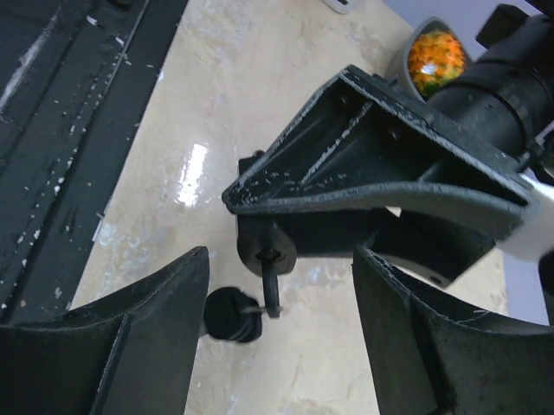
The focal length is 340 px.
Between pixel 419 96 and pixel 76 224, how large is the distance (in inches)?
19.50

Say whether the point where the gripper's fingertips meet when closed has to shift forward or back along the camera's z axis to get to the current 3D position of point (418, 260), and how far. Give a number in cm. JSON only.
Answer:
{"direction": "forward", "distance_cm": 4.4}

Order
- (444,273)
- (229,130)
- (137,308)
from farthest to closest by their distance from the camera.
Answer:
(229,130), (444,273), (137,308)

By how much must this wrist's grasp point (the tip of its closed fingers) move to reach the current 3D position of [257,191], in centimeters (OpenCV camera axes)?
(-1.1, -2.8, 0.7)

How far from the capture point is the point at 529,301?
617 mm

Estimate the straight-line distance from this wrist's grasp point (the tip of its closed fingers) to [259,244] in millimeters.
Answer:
21

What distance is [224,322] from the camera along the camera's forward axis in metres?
0.178

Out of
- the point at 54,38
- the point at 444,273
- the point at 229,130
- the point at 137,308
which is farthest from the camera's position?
the point at 229,130

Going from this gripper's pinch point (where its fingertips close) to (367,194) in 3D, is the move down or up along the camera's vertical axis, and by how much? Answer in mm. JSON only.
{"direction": "up", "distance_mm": 26}

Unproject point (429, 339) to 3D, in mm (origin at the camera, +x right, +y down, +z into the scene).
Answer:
(31, 27, 72)

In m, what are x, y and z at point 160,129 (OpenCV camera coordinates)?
(-0.129, -0.087, 0.354)

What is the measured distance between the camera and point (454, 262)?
0.629 feet

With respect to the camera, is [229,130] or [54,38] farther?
[229,130]

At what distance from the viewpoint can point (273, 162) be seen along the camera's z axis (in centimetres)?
16.0

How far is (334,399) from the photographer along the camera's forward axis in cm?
38.8

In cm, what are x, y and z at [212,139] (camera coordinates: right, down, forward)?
(-8.1, -8.3, 38.5)

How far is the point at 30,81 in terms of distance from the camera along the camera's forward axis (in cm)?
29.4

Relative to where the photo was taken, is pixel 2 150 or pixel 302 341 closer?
pixel 2 150

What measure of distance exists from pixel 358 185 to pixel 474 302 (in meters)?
0.552

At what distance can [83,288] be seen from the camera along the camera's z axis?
284mm

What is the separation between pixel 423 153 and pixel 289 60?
394 mm

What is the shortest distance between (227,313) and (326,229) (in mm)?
76

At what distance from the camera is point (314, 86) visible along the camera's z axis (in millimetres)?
498

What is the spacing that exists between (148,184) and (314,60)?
0.323m

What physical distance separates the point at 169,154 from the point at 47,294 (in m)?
0.167

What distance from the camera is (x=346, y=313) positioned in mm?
428

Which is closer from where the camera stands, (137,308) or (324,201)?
(137,308)
